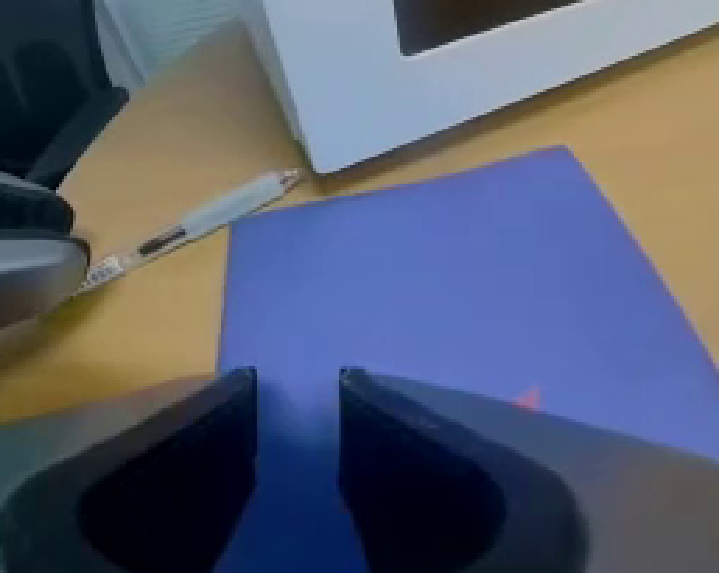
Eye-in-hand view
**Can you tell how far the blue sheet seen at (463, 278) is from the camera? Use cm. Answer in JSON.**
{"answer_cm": 14.5}

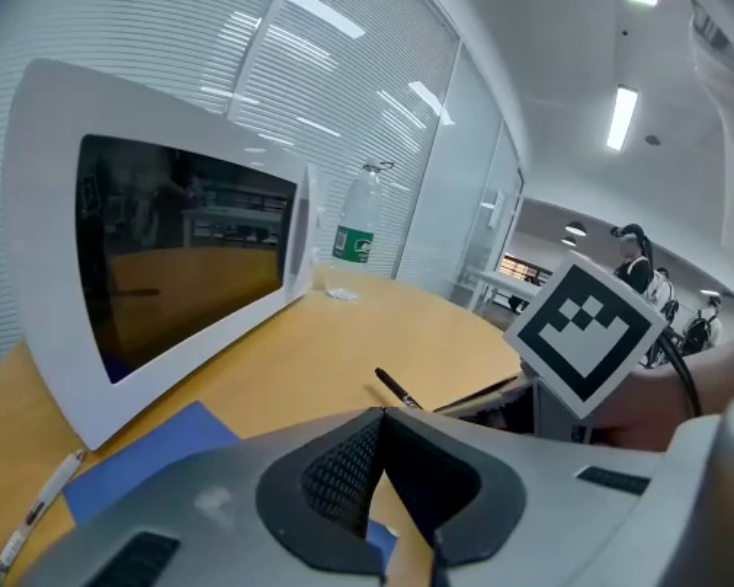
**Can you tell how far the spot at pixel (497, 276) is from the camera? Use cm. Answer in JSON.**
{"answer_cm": 178.2}

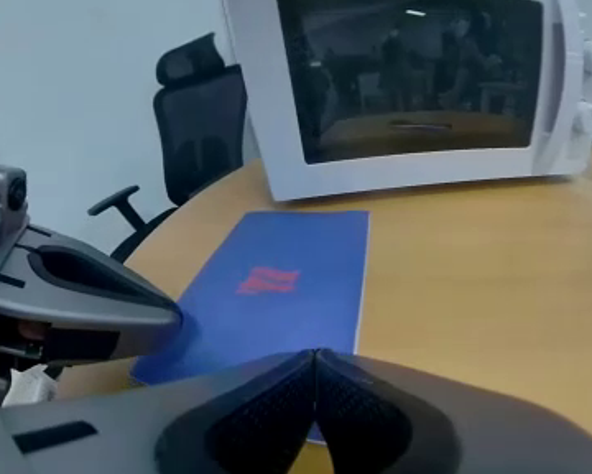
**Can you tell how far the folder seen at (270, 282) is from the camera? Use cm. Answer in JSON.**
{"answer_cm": 20.1}

